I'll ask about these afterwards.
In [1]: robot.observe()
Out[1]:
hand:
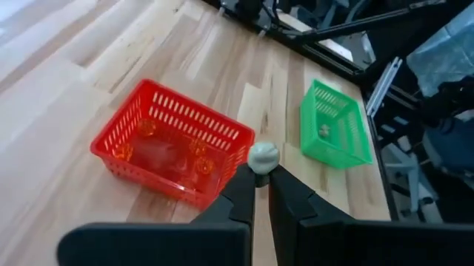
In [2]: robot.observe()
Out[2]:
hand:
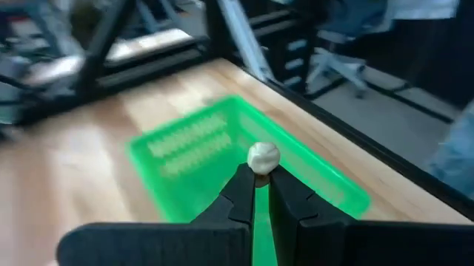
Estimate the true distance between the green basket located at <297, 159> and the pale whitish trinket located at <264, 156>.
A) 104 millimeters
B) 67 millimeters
A
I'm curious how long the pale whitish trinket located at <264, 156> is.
19 millimeters.
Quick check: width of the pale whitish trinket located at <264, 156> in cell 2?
13 millimeters.
